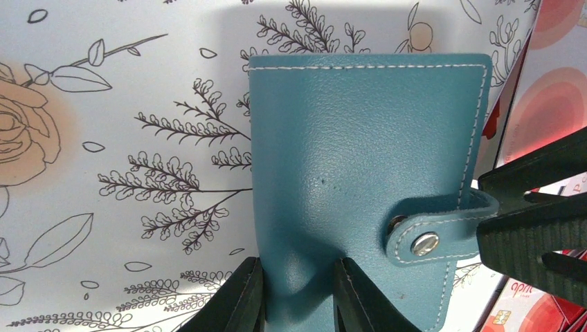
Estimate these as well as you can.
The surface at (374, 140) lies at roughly 8.0 centimeters from the camera.
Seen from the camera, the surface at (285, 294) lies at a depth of 8.7 centimeters.
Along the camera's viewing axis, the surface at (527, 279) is 8.6 centimeters out.
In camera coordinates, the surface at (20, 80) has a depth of 6.7 centimeters.
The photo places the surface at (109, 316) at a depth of 8.9 centimeters.
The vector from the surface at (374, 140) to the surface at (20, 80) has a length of 8.5 centimeters.
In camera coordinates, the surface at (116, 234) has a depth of 8.3 centimeters.
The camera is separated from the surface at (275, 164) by 7.5 centimeters.
